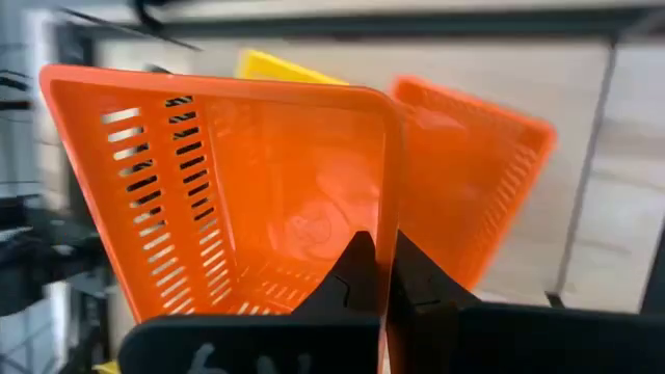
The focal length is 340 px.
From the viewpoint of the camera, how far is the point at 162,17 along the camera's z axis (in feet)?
1.511

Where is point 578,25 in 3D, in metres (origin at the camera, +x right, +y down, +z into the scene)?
(0.194, -0.133, 0.266)

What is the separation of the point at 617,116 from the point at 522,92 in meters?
0.074

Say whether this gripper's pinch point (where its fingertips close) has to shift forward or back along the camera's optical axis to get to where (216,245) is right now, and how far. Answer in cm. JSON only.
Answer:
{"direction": "forward", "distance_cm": 6.9}

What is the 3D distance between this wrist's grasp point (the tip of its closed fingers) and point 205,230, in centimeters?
10.1

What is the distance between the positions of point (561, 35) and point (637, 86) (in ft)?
0.230

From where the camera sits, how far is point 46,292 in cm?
49.6

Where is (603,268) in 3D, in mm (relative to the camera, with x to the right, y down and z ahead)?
(238, 70, 296)

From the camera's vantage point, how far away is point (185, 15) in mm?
444

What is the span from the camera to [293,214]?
16.9 centimetres

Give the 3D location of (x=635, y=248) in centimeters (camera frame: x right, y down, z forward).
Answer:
(25.5, 5.0, 28.3)

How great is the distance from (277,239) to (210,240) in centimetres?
3.5

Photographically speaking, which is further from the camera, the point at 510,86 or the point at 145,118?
the point at 510,86

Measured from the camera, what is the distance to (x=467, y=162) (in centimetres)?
30.7

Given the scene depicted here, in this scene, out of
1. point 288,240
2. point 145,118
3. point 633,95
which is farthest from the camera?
point 633,95

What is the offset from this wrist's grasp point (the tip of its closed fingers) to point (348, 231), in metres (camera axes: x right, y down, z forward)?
(-0.005, 0.002, 0.056)

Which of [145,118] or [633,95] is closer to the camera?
[145,118]

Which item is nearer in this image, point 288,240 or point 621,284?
point 288,240

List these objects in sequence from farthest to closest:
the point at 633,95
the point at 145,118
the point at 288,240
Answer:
the point at 633,95 → the point at 288,240 → the point at 145,118

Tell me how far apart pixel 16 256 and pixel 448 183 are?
0.584m

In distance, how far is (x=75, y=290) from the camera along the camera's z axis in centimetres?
58.7

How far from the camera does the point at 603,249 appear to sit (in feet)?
0.961

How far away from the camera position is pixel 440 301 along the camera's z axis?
0.062m

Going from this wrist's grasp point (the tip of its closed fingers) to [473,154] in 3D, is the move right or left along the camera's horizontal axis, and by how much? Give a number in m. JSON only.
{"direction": "right", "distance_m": 0.113}

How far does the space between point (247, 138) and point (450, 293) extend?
4.80 inches

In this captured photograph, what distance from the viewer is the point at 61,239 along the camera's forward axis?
0.539 metres

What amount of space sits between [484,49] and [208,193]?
26.5 centimetres
